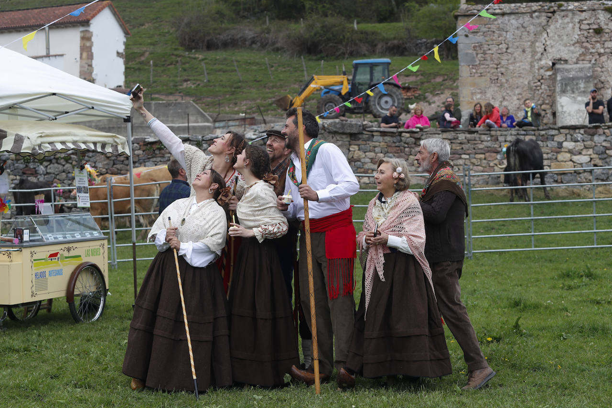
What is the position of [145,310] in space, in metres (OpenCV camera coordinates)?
(-1.09, 0.73, 4.40)

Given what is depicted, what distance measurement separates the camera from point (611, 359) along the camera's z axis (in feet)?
16.1

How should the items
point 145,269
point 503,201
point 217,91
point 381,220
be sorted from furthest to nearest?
point 217,91 → point 503,201 → point 145,269 → point 381,220

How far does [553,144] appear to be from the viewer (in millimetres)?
14361

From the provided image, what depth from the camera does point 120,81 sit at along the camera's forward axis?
31.8 m

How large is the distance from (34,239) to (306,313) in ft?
9.94

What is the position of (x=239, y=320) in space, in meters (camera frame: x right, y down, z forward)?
(-0.46, 0.81, 4.48)

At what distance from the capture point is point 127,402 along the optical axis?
4.18 meters

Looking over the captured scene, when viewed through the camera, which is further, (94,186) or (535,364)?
(94,186)

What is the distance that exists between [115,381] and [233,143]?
1.92 m

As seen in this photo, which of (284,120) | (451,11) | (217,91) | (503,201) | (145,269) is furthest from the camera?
(451,11)

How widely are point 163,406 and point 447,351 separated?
1889 mm

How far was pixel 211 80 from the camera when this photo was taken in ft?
109

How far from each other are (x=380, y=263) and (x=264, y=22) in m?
45.3

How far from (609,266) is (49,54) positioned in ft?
91.6

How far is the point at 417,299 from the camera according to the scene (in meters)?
4.25

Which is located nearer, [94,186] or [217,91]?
[94,186]

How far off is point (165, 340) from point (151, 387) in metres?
0.34

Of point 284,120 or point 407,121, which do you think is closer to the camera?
point 407,121

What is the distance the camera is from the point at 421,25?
37908 mm

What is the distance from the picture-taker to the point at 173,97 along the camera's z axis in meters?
28.2

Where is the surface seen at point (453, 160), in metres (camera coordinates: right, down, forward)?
(3.34, -0.98, 14.53)

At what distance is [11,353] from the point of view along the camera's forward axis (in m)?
5.43
